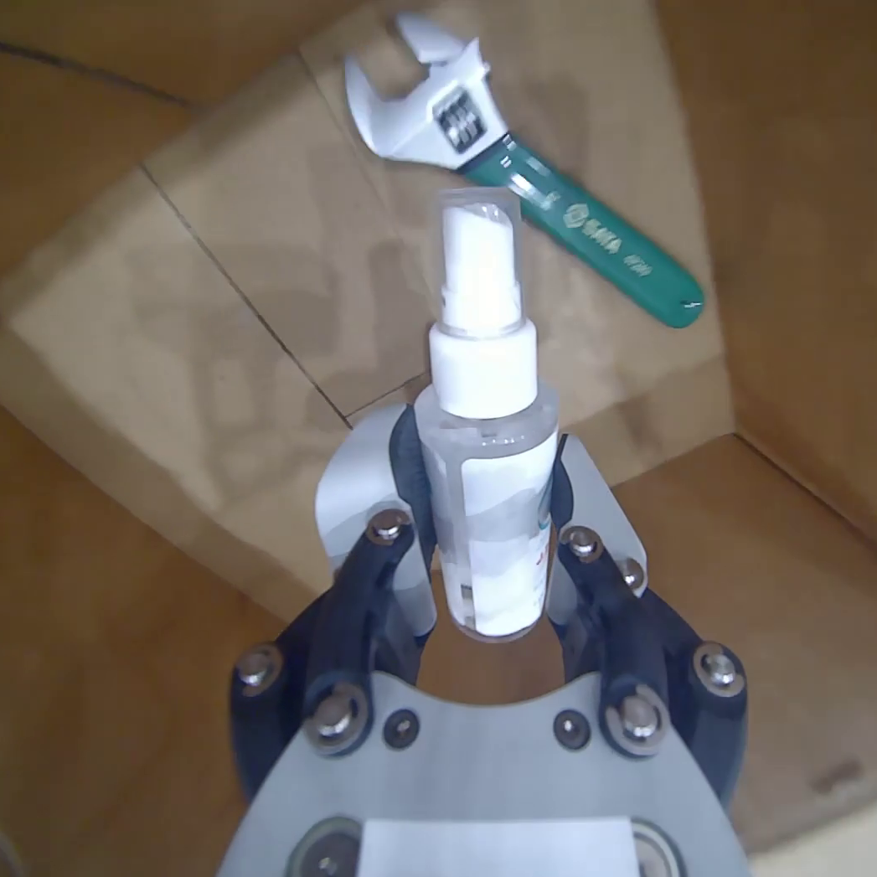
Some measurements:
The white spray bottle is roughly four centimetres across.
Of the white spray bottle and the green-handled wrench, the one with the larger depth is the green-handled wrench.
